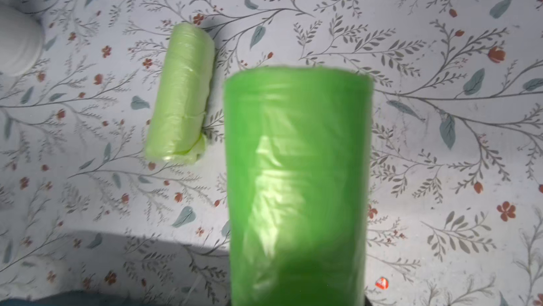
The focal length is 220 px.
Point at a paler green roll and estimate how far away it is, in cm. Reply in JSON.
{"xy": [175, 143], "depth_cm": 23.4}
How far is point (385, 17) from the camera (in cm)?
25.5
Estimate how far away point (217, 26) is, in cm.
29.3
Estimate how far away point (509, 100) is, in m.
0.224
